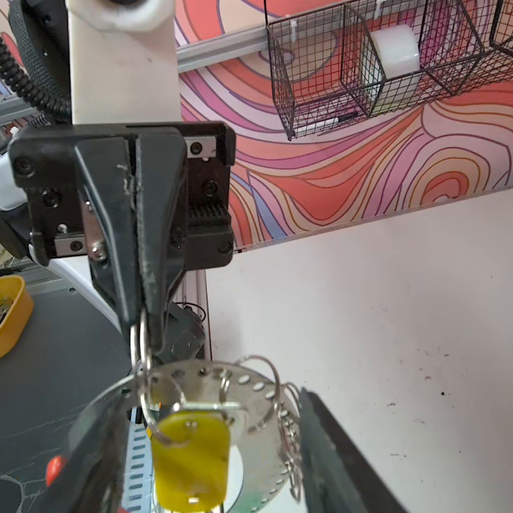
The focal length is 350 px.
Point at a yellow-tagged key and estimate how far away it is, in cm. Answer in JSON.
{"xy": [191, 463], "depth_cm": 9.3}
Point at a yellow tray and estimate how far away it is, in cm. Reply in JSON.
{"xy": [5, 287], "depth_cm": 74.0}
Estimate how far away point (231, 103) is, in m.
0.623
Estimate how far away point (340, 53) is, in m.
0.570
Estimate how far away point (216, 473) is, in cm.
9.3
